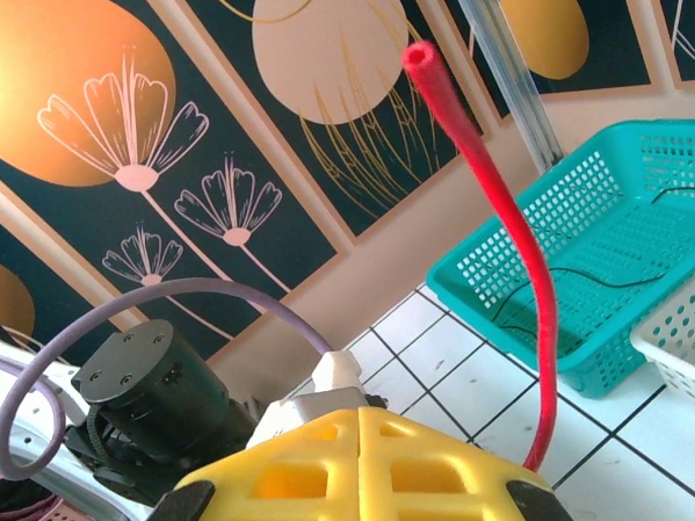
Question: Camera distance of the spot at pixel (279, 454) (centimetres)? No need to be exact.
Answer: 7 centimetres.

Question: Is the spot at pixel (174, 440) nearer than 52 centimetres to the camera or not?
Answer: Yep.

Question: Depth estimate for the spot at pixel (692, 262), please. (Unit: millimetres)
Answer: 382 millimetres.

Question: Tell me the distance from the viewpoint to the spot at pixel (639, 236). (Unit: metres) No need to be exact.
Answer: 0.58 metres.

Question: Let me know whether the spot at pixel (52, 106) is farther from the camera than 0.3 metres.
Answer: Yep.

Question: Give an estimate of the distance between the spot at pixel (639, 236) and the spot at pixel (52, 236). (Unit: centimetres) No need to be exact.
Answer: 80 centimetres.

